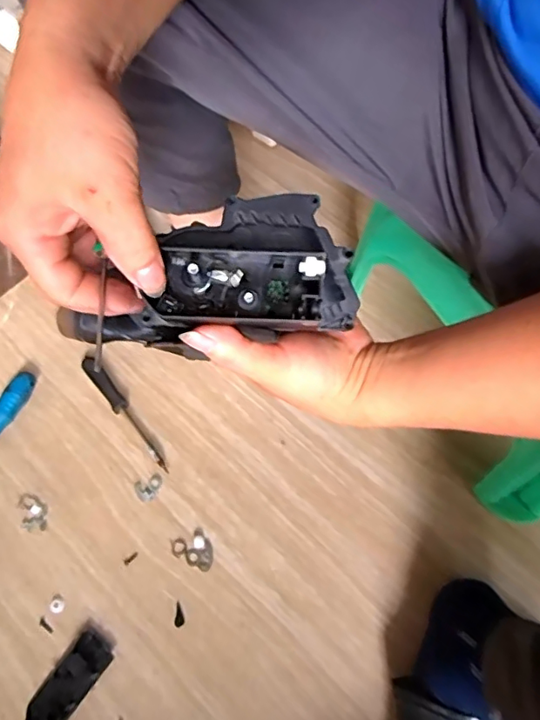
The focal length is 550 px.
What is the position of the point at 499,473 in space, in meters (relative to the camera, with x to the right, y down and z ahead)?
(0.223, 0.111, 0.551)

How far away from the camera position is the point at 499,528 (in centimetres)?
60.1

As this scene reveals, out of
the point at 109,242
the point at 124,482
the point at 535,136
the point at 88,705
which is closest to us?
the point at 109,242

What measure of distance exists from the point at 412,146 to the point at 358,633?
0.450m

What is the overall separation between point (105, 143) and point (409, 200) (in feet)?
0.770

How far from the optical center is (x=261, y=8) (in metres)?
0.346

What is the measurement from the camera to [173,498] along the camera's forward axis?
1.987 ft

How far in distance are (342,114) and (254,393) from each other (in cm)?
35.5

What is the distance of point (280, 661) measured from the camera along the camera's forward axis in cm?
55.3

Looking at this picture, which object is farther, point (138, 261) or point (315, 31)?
point (315, 31)

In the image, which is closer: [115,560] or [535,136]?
[535,136]

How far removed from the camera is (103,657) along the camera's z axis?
53.8cm

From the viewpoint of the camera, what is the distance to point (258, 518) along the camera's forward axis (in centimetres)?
60.7

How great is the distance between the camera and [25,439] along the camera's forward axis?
633mm

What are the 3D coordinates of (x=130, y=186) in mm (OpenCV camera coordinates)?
(-63, -78, 245)

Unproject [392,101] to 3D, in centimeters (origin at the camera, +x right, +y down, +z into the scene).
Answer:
(8.2, -17.3, 36.8)

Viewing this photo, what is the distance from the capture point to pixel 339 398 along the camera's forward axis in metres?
0.334

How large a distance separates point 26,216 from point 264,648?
48.5 centimetres

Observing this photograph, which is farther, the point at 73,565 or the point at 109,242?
the point at 73,565

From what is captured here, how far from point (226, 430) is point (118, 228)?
0.421 meters

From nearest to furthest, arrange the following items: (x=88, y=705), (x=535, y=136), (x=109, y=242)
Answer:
(x=109, y=242), (x=535, y=136), (x=88, y=705)

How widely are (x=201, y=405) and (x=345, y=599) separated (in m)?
0.253

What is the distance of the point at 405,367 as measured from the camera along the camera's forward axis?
1.065 ft
